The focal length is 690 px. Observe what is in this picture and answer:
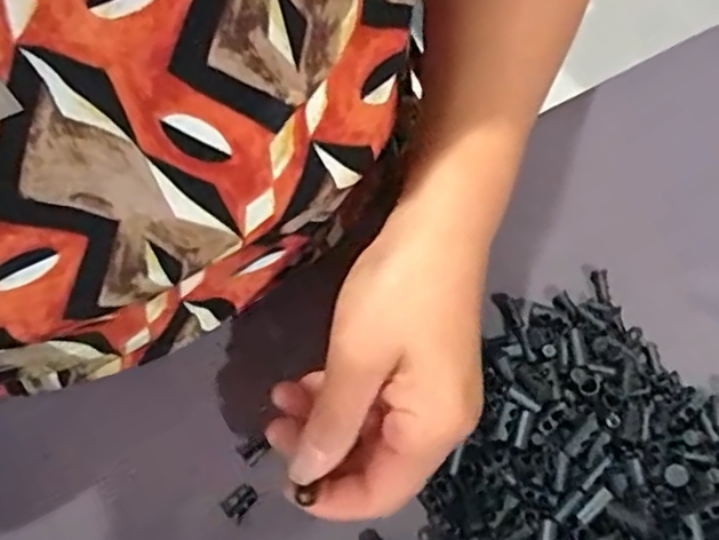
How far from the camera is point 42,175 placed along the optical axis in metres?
0.24

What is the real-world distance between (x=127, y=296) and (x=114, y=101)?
8.1 cm

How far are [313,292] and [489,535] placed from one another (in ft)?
0.50

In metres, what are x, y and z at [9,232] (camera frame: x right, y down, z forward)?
(-0.125, -0.013, 0.244)

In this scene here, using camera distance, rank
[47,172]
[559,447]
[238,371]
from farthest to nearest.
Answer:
[238,371]
[559,447]
[47,172]

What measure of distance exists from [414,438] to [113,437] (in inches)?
6.74

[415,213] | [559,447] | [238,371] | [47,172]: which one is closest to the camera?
[47,172]

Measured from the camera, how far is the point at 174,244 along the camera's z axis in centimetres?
26.7

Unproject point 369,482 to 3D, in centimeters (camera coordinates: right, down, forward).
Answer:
(0.4, 8.2, 26.4)

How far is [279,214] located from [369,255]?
0.04 meters

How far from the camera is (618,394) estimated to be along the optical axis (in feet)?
1.04

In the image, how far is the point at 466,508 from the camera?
12.48 inches

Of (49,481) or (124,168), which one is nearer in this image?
(124,168)

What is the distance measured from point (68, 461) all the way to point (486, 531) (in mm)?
205

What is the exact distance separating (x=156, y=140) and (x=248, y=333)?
5.65 inches

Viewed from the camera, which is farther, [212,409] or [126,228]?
[212,409]

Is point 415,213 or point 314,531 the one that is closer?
point 415,213

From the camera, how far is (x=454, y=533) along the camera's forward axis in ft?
1.04

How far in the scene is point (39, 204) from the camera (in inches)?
9.58

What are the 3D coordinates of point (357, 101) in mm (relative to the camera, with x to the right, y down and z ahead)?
(-1, -62, 255)

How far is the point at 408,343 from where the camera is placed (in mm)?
258

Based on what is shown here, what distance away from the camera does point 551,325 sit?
343 mm

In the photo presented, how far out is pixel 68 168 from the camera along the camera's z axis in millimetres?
241
